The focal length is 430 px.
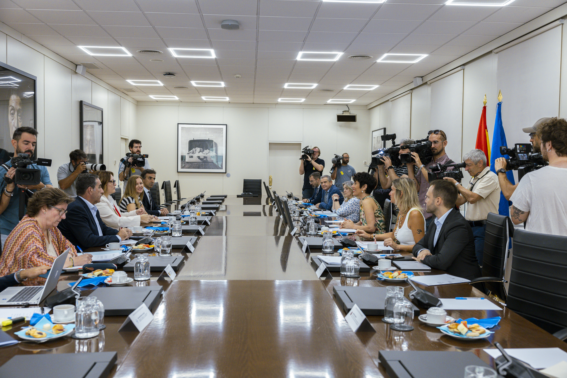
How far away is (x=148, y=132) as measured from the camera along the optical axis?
11711 mm

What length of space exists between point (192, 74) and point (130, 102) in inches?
148

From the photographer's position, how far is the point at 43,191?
7.95ft

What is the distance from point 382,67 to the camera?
725 cm

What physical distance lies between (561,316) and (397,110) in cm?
826

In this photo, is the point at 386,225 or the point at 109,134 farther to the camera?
the point at 109,134

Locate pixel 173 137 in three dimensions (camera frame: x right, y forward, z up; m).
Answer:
(-3.04, 11.76, 1.41)

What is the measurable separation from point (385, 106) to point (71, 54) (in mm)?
7038

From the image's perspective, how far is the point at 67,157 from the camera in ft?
23.5

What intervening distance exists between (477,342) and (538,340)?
0.22 m

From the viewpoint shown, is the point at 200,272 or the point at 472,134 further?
the point at 472,134

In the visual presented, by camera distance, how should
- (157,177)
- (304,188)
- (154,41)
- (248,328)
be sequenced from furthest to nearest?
(157,177), (304,188), (154,41), (248,328)

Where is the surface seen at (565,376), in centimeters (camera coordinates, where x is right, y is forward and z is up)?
(75, 113, -50)

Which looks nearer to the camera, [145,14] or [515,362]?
[515,362]

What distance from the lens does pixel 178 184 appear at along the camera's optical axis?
10.5 metres

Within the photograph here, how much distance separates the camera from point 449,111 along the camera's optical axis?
23.4 feet

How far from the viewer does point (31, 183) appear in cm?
342

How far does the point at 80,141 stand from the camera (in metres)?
7.65

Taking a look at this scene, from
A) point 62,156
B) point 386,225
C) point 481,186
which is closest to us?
point 481,186

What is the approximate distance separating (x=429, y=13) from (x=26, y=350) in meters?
4.79

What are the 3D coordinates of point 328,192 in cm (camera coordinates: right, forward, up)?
(68, 644, -5)

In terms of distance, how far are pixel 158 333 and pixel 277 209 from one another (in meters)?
4.28

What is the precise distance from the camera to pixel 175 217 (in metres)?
4.20
